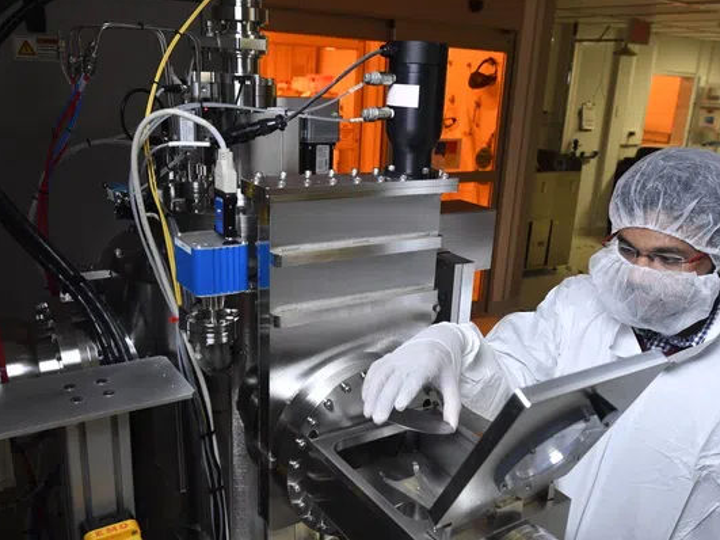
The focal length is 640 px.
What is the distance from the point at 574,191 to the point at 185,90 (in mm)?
4878

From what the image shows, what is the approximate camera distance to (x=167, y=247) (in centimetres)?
90

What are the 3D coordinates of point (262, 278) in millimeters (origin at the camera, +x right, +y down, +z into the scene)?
(-126, 12, 838)

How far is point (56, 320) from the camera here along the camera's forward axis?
1.04 meters

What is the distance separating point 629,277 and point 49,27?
51.9 inches

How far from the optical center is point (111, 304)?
119 cm

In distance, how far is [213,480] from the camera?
0.94 meters

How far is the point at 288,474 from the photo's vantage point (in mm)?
892

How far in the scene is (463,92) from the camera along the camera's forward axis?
4.29 meters

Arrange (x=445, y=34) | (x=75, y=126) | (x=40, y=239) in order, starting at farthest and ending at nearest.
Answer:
(x=445, y=34)
(x=75, y=126)
(x=40, y=239)

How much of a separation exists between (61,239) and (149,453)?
0.70 m

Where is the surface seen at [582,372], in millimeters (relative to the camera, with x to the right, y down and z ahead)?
(199, 91, 564)

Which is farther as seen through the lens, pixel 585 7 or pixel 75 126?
pixel 585 7

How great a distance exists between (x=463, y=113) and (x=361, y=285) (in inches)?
143

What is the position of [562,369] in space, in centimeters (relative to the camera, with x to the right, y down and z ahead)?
(38, 19, 120)

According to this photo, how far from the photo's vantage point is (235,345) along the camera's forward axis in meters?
0.92

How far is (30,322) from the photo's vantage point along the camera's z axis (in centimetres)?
104

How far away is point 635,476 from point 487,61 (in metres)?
3.52

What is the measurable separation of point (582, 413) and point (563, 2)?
459 centimetres

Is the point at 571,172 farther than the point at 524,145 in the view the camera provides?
Yes

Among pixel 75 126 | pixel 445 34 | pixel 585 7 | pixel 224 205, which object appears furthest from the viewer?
pixel 585 7

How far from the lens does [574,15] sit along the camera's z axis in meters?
5.27

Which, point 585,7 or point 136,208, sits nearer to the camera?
point 136,208
